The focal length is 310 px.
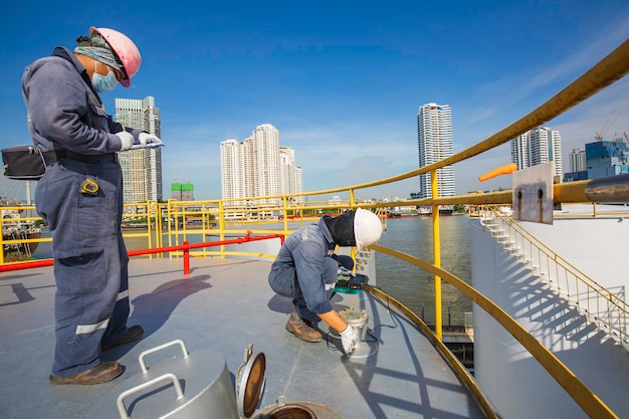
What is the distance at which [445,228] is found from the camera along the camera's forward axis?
186ft

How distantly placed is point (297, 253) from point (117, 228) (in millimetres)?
1047

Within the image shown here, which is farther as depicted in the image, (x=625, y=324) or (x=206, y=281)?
(x=625, y=324)

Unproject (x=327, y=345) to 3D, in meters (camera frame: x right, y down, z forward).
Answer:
(0.08, 0.92, 2.08)

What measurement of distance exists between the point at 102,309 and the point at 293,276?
1131 millimetres

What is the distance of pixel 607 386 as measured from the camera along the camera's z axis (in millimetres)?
5461

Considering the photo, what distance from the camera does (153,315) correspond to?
268cm

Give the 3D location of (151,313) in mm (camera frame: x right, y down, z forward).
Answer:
(-1440, 922, 2709)

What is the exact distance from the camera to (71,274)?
151cm

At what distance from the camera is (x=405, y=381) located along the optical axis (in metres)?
1.63

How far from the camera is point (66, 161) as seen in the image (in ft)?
4.99

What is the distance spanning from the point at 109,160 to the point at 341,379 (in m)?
1.75

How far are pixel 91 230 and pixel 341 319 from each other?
1457mm

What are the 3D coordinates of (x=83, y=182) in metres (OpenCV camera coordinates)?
(-1.14, -0.13, 1.52)

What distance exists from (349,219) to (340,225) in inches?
2.8

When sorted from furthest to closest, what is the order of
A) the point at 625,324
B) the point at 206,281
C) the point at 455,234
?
the point at 455,234 → the point at 625,324 → the point at 206,281

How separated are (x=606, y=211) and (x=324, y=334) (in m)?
9.01

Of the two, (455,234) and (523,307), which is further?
(455,234)

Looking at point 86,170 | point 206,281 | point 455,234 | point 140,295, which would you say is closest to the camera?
point 86,170

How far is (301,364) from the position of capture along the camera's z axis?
1.81m

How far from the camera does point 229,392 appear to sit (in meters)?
1.07

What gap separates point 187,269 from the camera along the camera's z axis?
439 cm

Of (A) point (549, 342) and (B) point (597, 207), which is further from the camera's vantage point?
(B) point (597, 207)
